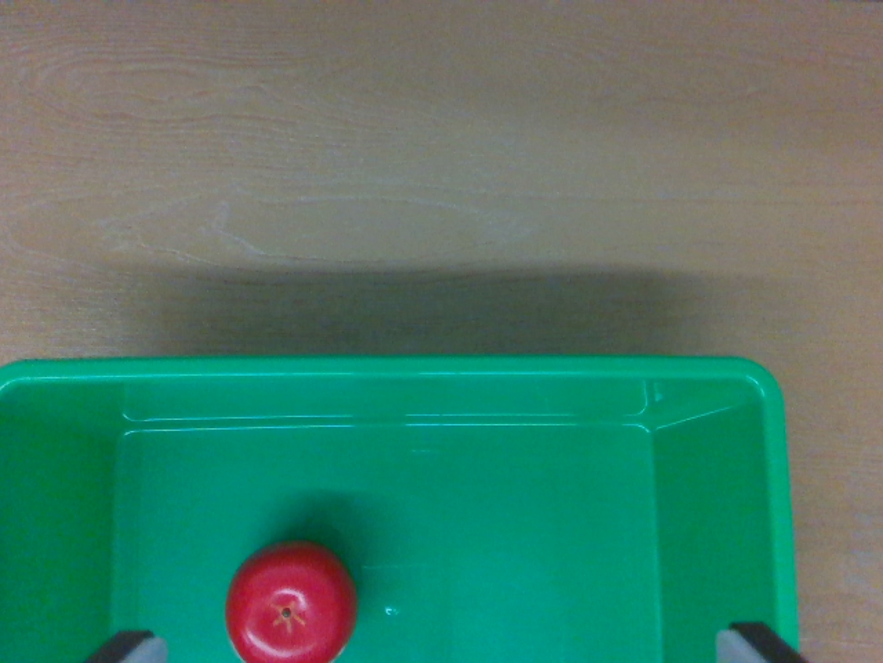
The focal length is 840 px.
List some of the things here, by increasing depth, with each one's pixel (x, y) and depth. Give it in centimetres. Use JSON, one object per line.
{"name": "red apple", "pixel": [289, 602], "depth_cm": 46.5}
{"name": "green plastic bin", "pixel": [526, 508], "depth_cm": 54.8}

